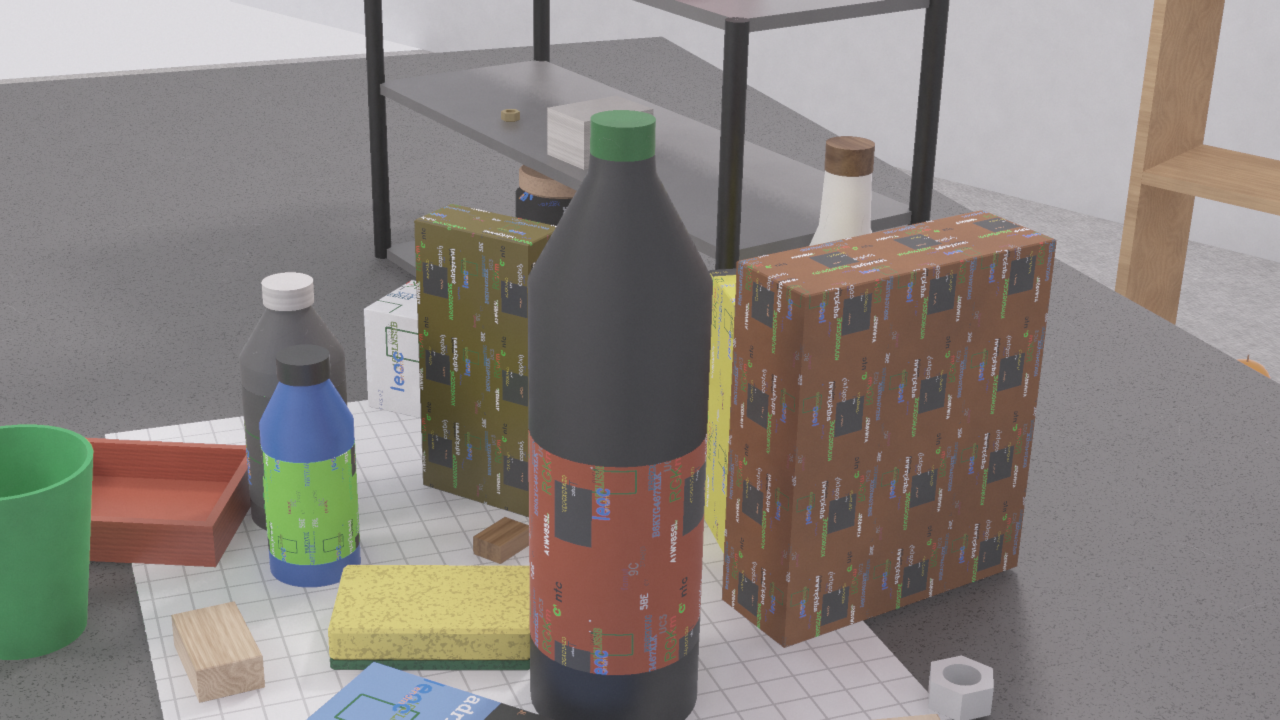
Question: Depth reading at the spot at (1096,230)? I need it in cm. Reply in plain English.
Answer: The camera depth at the spot at (1096,230) is 402.4 cm.

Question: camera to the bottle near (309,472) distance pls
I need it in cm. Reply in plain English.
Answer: Relative to the camera, the bottle near (309,472) sits at a depth of 98.1 cm.

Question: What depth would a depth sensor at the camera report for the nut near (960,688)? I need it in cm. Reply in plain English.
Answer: The distance between the lens and the nut near (960,688) is 89.8 cm.

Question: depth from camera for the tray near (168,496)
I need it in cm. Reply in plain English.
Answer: The camera is separated from the tray near (168,496) by 110.3 cm.

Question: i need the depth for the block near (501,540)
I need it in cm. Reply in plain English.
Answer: The z-distance from the camera to the block near (501,540) is 104.1 cm.

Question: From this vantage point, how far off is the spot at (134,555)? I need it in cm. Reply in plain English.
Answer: The photo places the spot at (134,555) at a depth of 103.0 cm.

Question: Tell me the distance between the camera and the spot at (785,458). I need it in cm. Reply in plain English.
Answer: From where the picture was taken, the spot at (785,458) is about 92.1 cm away.

